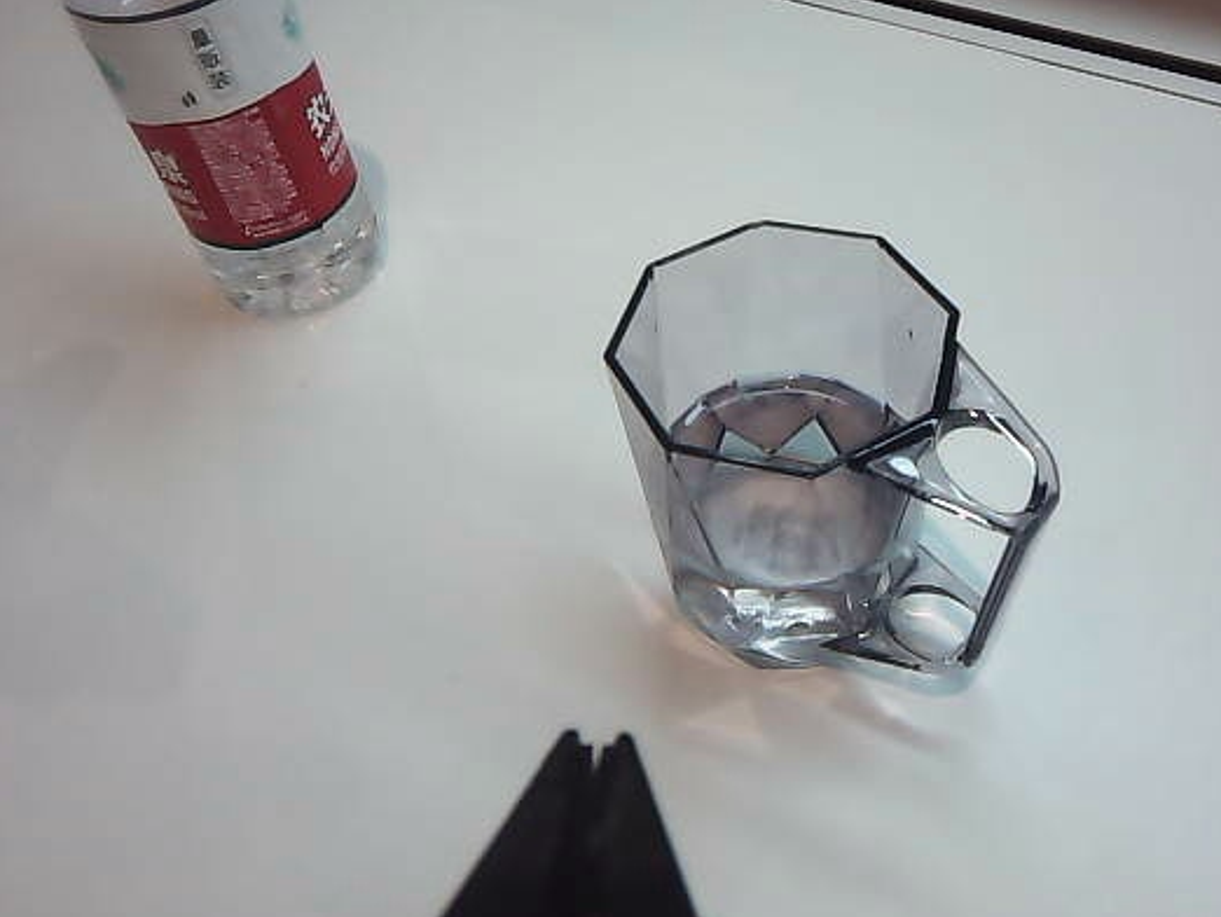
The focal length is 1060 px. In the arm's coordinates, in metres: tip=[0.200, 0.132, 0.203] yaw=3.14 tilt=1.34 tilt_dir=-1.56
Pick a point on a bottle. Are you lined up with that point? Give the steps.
Bottle: at (207, 66)
Where the gripper would land if lowered vertically: below the image
Gap right in the image ≈ -0.152 m
Gap up in the image ≈ 0.255 m
Image right, in the arm's axes = (cos(yaw), sin(yaw)) = (cos(3.14), sin(3.14)) = (-1.000, 0.002)
Image up, in the arm's axes = (-sin(yaw), cos(yaw)) = (-0.002, -1.000)
Move = gap right × image right + gap up × image up = -0.152 × (-1.000, 0.002) + 0.255 × (-0.002, -1.000) = (0.151, -0.255) m
Target = tip + move = (0.200, 0.132) + (0.151, -0.255) = (0.351, -0.123) m
Distance to move = √(0.151² + (-0.255)²) = 0.296 m
Lined up (within 0.02 m)? 0.296 ≥ 0.02, so no
